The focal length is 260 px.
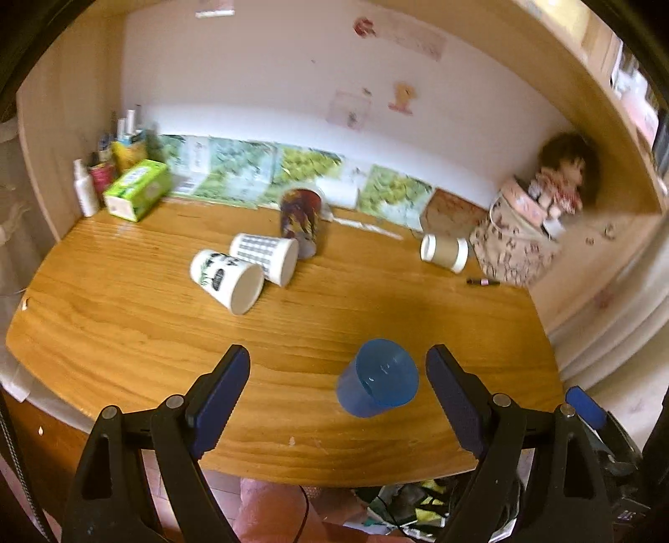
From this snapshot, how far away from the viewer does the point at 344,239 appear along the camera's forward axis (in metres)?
0.479

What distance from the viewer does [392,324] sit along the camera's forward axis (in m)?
0.385

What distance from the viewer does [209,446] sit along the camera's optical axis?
0.066 meters

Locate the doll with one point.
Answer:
(560,176)

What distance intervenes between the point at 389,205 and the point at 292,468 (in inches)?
21.56

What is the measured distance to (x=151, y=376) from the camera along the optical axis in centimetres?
24.1

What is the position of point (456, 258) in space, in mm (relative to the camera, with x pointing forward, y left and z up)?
(463, -238, 40)

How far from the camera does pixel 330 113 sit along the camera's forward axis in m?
0.419

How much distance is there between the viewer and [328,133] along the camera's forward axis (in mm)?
452

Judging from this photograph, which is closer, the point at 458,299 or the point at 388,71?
the point at 388,71

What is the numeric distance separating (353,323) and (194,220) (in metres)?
0.338

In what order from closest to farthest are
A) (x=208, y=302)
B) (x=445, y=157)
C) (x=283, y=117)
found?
(x=208, y=302) < (x=283, y=117) < (x=445, y=157)

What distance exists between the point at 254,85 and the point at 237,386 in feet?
1.672

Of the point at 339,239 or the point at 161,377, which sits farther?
the point at 339,239

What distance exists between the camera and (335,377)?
310mm

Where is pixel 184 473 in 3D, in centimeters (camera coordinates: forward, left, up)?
(4.3, 3.8, -4.9)

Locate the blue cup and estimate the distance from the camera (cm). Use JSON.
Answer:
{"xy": [377, 379], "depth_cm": 22.0}

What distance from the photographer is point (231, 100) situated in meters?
0.390

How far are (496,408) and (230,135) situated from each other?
23.06 inches

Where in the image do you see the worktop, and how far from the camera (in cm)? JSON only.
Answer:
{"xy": [125, 326], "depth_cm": 26.3}
